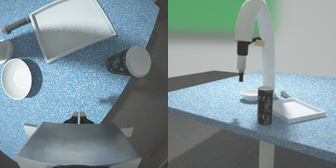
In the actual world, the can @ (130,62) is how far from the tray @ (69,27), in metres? 0.205 m.
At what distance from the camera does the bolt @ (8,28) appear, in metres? 0.216 m.
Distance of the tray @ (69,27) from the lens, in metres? 0.245 m.
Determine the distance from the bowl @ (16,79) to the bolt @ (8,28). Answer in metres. 0.184 m.
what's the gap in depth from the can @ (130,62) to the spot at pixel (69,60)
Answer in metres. 0.128 m.
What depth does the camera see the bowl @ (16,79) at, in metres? 0.260 m.
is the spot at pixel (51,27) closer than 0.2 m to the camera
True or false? False.
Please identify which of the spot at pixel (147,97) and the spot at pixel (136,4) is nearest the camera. The spot at pixel (136,4).
